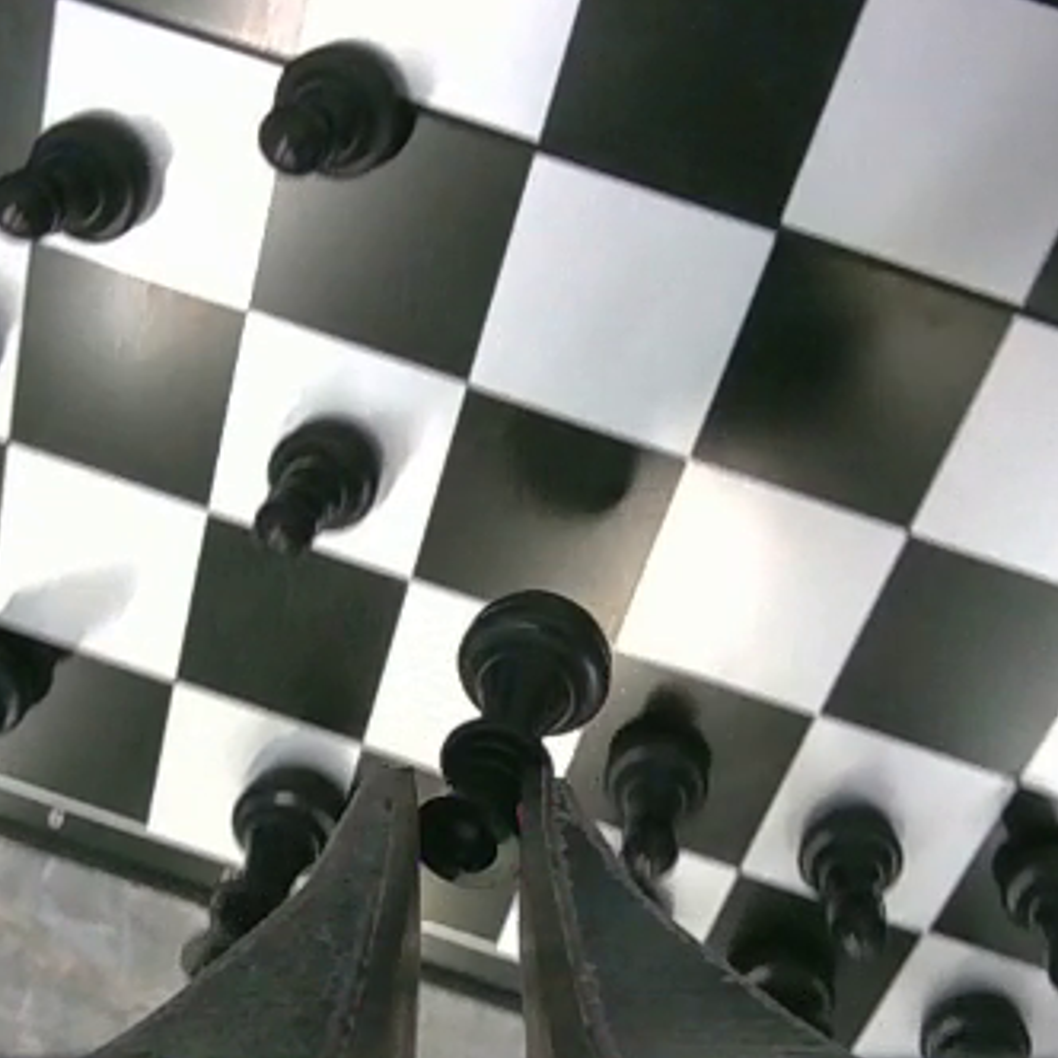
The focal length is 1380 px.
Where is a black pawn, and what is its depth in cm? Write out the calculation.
Pixel: (342, 106)
Edges: (307, 55), (355, 174)
Size in pixels = sqrt((355 - 307)^2 + (174 - 55)^2) = 128 px
Physical size: about 1.5 cm
Depth = focal length * physical size / size in pixels = 1380 * 1.5 / 128 = 16.2 cm
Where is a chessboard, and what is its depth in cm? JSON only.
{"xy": [1018, 291], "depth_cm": 16.9}
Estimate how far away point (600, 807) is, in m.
0.22
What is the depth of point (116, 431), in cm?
20.0
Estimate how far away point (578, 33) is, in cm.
16.3
